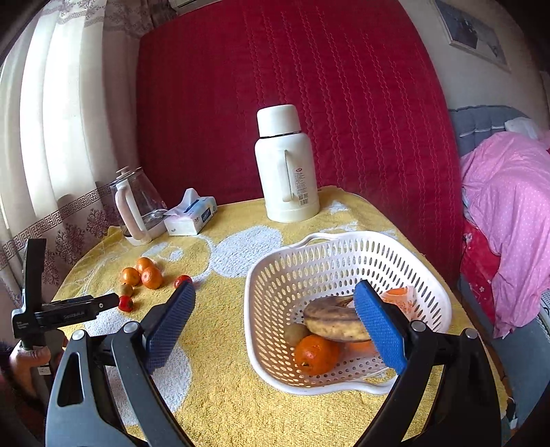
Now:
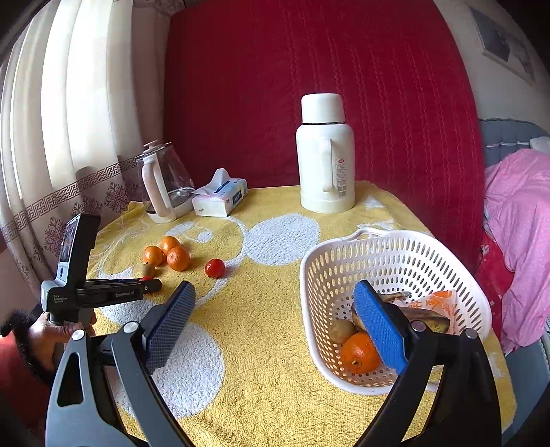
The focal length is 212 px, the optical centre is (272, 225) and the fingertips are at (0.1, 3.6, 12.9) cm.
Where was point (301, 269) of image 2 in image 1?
[247, 279]
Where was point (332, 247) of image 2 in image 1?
[281, 255]
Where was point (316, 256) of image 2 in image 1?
[264, 265]
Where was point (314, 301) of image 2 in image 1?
[265, 307]
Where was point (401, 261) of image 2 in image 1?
[357, 262]
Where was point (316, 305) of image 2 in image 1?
[268, 312]
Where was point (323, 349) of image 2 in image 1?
[272, 352]
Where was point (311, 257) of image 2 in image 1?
[259, 267]
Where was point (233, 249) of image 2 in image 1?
[201, 264]
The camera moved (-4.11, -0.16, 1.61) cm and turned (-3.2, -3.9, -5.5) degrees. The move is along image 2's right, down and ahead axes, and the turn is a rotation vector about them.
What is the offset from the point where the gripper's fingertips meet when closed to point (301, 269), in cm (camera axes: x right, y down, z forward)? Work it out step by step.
Same point in image 1: (247, 279)
Lens distortion: small
Corrected for the turn = (247, 279) rotated by (3.2, 3.9, 5.5) degrees = (257, 264)
Disparity in x = 257 − 301 = -44 px
Pixels from centre = 257 − 272 = -15 px
Depth = (focal length × move right − pixels from centre × move ahead) / disparity = (212 × (-4.11) − (-15) × 1.61) / (-44) = (-871.32 − (-24.15)) / (-44) = -847.17 / (-44) = 19.3 cm
Right of the camera = (x − centre x) × depth / focal length = (301 − 272) × 19.3 / 212 = 2.6 cm
Down from the camera = (y − centre y) × depth / focal length = (269 − 225) × 19.3 / 212 = 4.0 cm
From the fingertips = (right, down, depth) − fingertips = (2.6, 4.0, 19.3) − (0.1, 3.6, 12.9) = (2.5, 0.4, 6.4) cm
Would closing now pinch that exact spot? no
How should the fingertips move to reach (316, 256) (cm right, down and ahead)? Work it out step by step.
Same point in image 1: (264, 265)
Lens distortion: small
Corrected for the turn = (264, 265) rotated by (3.2, 3.9, 5.5) degrees = (275, 253)
Disparity in x = 275 − 316 = -41 px
Pixels from centre = 275 − 272 = 3 px
Depth = (focal length × move right − pixels from centre × move ahead) / disparity = (212 × (-4.11) − 3 × 1.61) / (-41) = (-871.32 − 4.83) / (-41) = -876.15 / (-41) = 21.4 cm
Right of the camera = (x − centre x) × depth / focal length = (316 − 272) × 21.4 / 212 = 4.4 cm
Down from the camera = (y − centre y) × depth / focal length = (256 − 225) × 21.4 / 212 = 3.1 cm
From the fingertips = (right, down, depth) − fingertips = (4.4, 3.1, 21.4) − (0.1, 3.6, 12.9) = (4.3, -0.5, 8.5) cm
Would closing now pinch that exact spot? no
